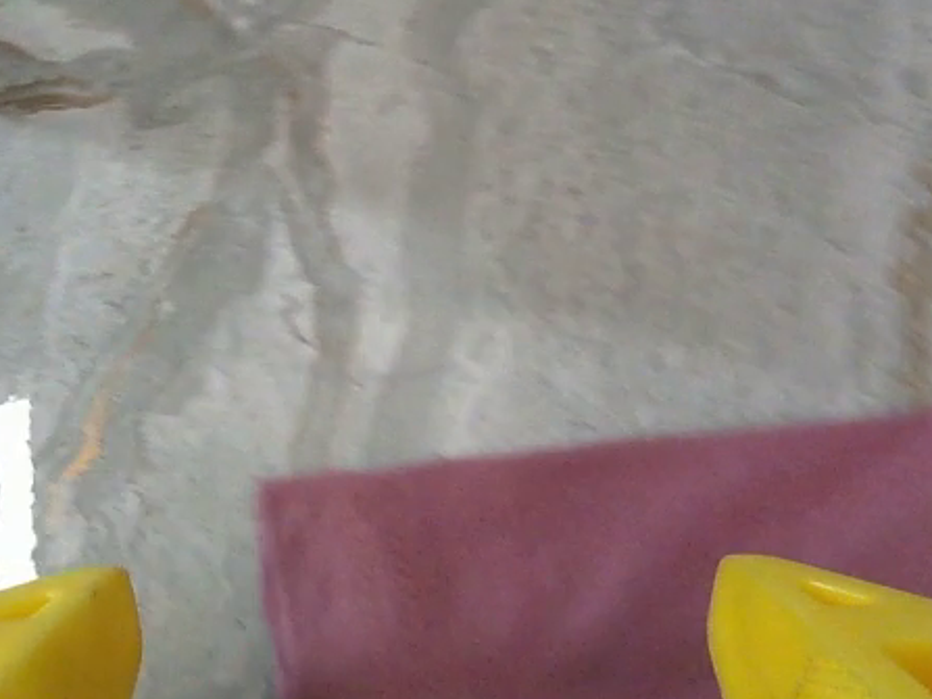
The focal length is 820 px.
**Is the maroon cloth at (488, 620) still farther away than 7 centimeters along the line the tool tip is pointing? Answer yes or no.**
no

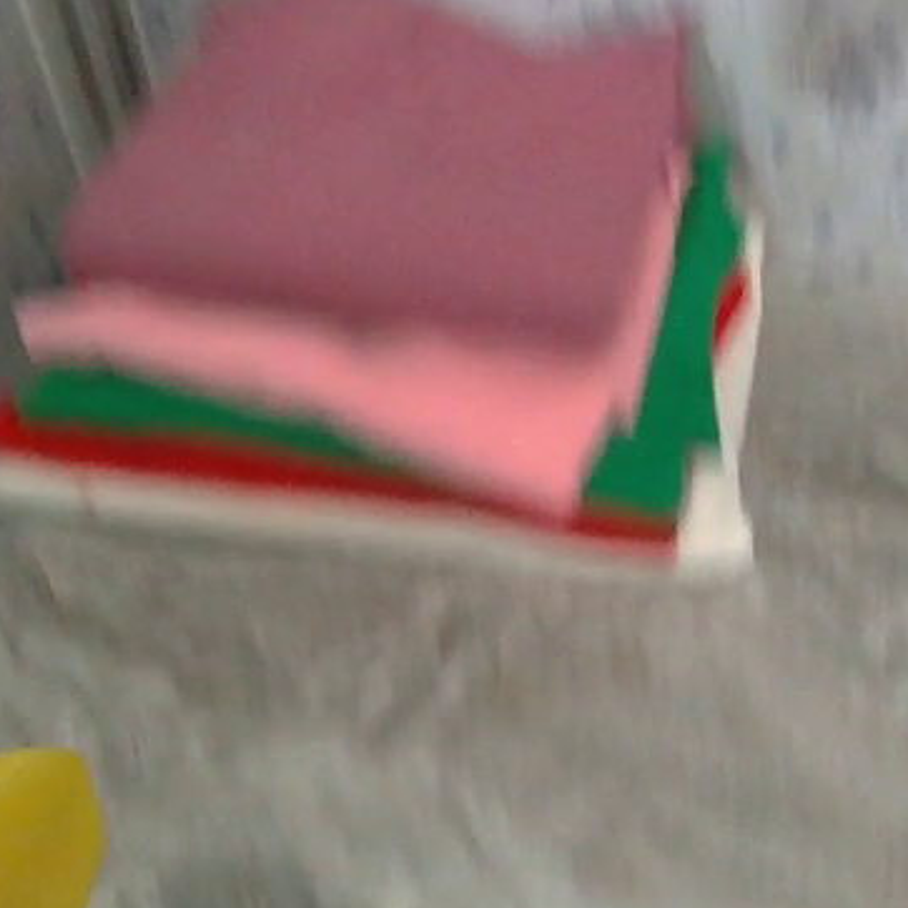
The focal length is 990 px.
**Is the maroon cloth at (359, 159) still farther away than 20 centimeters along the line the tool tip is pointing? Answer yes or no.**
yes

